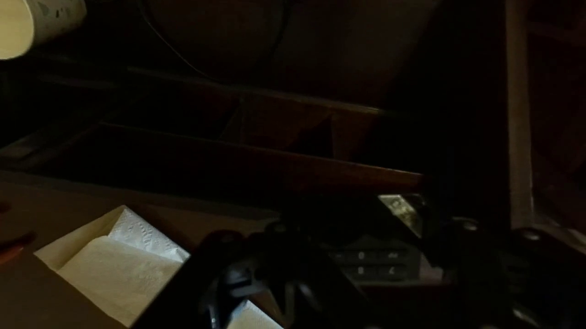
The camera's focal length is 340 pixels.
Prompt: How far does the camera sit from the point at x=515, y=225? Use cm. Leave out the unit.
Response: 24.7

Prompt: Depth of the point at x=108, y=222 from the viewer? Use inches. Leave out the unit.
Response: 9.3

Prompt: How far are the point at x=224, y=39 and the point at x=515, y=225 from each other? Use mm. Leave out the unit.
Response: 366

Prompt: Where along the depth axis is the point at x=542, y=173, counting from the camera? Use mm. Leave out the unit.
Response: 843

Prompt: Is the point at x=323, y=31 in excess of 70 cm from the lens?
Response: no

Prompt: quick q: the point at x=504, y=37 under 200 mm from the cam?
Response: no

